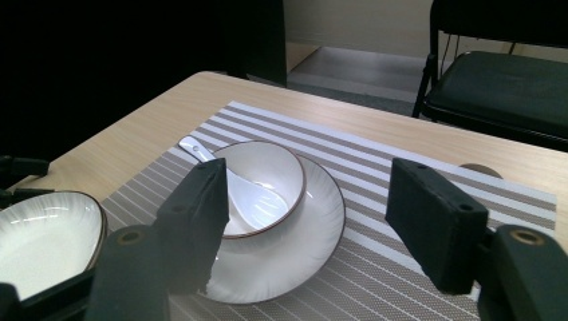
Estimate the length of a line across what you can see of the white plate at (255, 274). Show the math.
Actual size ≈ 15.0 cm
Opposite edges: (226, 302), (335, 184)
Size in the image = √((335 - 226)² + (302 - 184)²) = 161 px
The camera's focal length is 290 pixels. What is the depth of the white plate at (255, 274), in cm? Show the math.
Distance = focal length · actual size / size in the image = 290 · 15.0 / 161 = 27.0 cm
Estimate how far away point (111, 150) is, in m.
0.462
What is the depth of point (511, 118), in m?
0.729
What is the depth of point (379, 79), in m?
1.777
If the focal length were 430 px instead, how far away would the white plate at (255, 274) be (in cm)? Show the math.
Distance = focal length · actual size / size in the image = 430 · 15.0 / 161 = 40.1 cm
